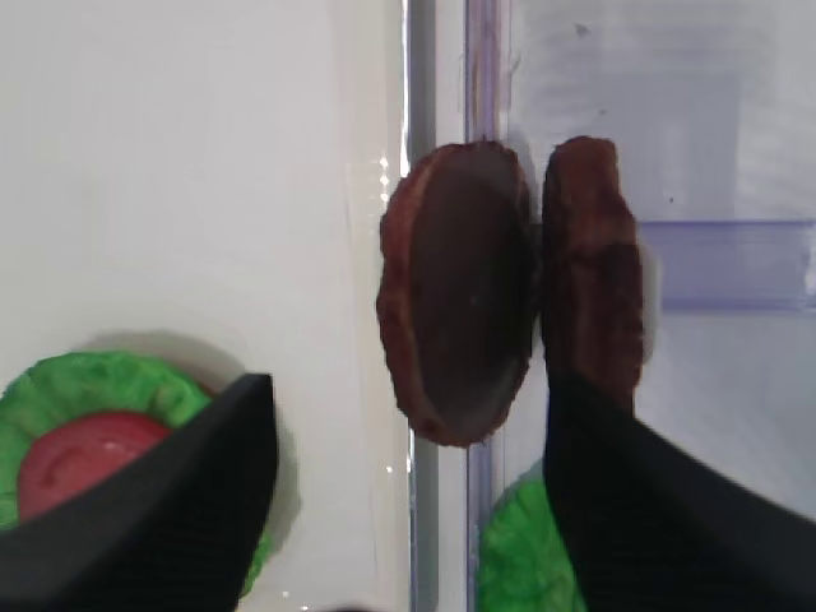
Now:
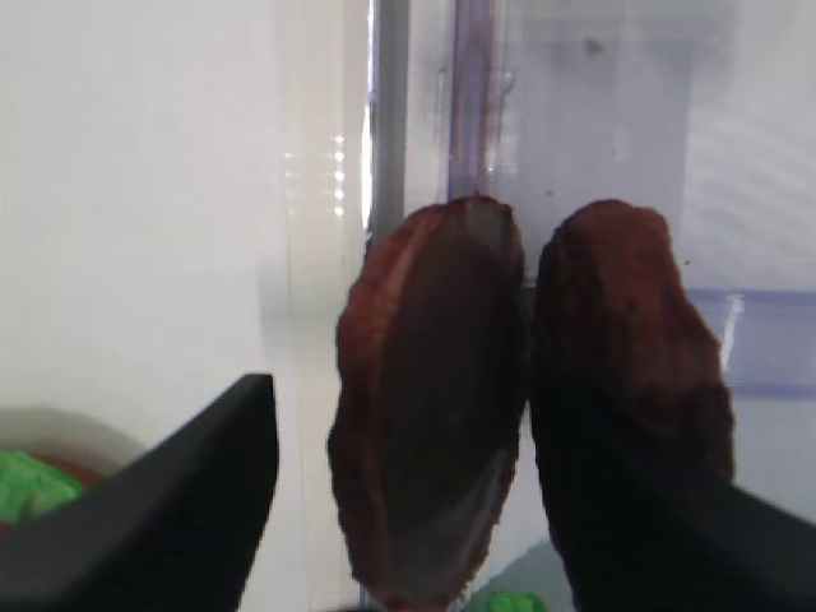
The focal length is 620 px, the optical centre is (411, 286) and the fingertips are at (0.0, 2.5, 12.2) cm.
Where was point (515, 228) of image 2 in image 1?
[520, 169]
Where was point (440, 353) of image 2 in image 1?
[455, 246]
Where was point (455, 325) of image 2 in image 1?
[467, 229]
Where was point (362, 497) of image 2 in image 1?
[400, 336]
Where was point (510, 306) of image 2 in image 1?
[518, 231]
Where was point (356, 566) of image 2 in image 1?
[398, 398]
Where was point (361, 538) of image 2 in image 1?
[400, 369]
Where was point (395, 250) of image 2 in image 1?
[420, 168]
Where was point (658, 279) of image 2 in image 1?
[597, 182]
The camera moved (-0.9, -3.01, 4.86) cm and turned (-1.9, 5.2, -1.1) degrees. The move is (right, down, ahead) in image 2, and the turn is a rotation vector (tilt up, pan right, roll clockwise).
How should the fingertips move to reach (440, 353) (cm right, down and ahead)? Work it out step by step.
Match in image 1: (455, 246)
Lens distortion: small
With the camera's turn undone = (455, 246) rotated by (1.9, -5.2, 1.1) degrees = (400, 226)
Disparity in y = 226 − 353 = -127 px
Pixels from centre = 226 − 286 = -60 px
Depth = (focal length × move down − pixels from centre × move ahead) ÷ disparity = (620 × (-3.01) − (-60) × 4.86) ÷ (-127) = (-1866.2 − (-291.6)) ÷ (-127) = -1574.6 ÷ (-127) = 12.4 cm
Right of the camera = (x − centre x) × depth ÷ focal length = (440 − 411) × 12.4 ÷ 620 = 0.6 cm
Down from the camera = (y − centre y) × depth ÷ focal length = (353 − 286) × 12.4 ÷ 620 = 1.3 cm
From the fingertips = (right, down, depth) − fingertips = (0.6, 1.3, 12.4) − (0.0, 2.5, 12.2) = (0.6, -1.2, 0.2) cm
Between the fingers? maybe
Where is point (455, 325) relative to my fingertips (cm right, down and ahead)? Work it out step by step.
Match in image 1: (467, 229)
Lens distortion: small
With the camera's turn undone = (467, 229) rotated by (1.9, -5.2, 1.1) degrees = (412, 209)
Disparity in y = 209 − 325 = -116 px
Pixels from centre = 209 − 286 = -77 px
Depth = (focal length × move down − pixels from centre × move ahead) ÷ disparity = (620 × (-3.01) − (-77) × 4.86) ÷ (-116) = (-1866.2 − (-374.22)) ÷ (-116) = -1491.98 ÷ (-116) = 12.9 cm
Right of the camera = (x − centre x) × depth ÷ focal length = (455 − 411) × 12.9 ÷ 620 = 0.9 cm
Down from the camera = (y − centre y) × depth ÷ focal length = (325 − 286) × 12.9 ÷ 620 = 0.8 cm
From the fingertips = (right, down, depth) − fingertips = (0.9, 0.8, 12.9) − (0.0, 2.5, 12.2) = (0.9, -1.7, 0.7) cm
Between the fingers? maybe
